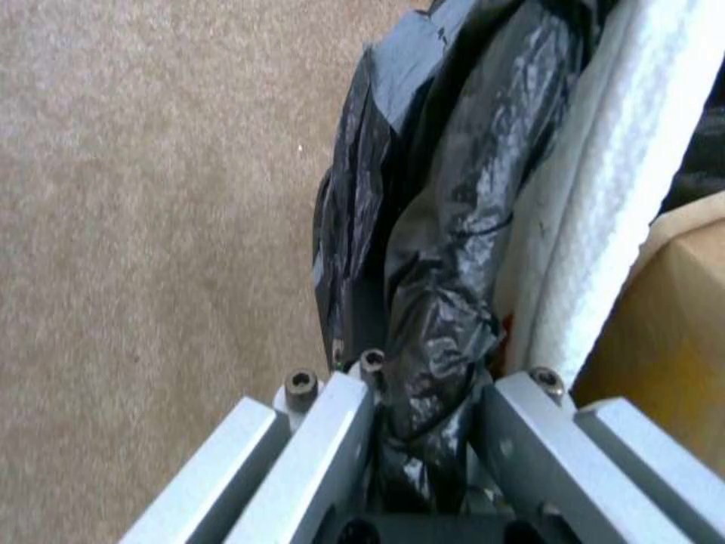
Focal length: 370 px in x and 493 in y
[request] Tell which is farther away: the spot at <100, 110> or the bag at <445, 250>. Use a full sentence.
[reply] Of the spot at <100, 110> and the bag at <445, 250>, the camera is farther from the spot at <100, 110>.
[request] Depth estimate for the spot at <411, 410>, please. Use cm. Use a full sentence.
[reply] The photo places the spot at <411, 410> at a depth of 8.0 cm.
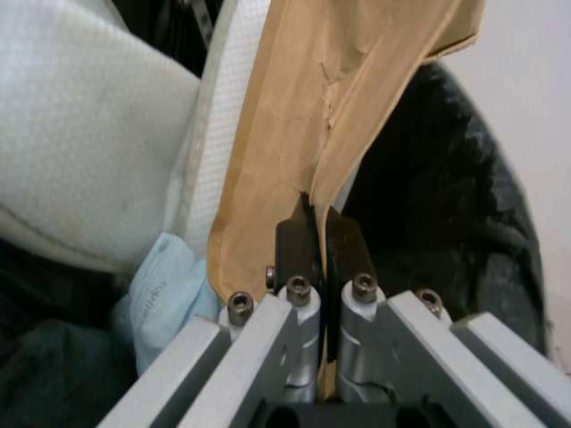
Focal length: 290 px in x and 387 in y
[request] Depth estimate for the spot at <536, 115>, please. Use cm. Use a full sentence.
[reply] The photo places the spot at <536, 115> at a depth of 59.6 cm.
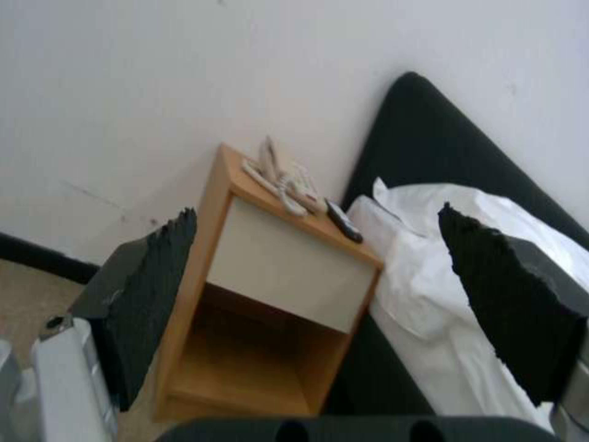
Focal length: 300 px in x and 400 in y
[request] Depth estimate for the bed at <442, 289>, please. Use cm. Use a full sentence.
[reply] The photo places the bed at <442, 289> at a depth of 54.8 cm.
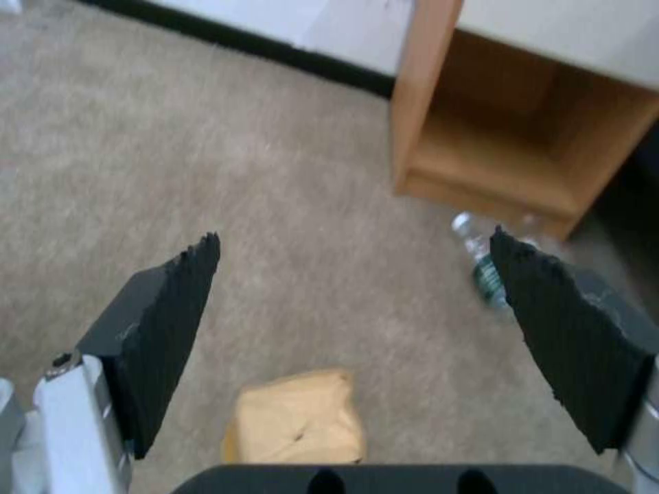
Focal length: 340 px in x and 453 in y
[request] Depth estimate for the cardboard at <298, 418>, please. Use cm. Use a full sentence.
[reply] The photo places the cardboard at <298, 418> at a depth of 38.4 cm.
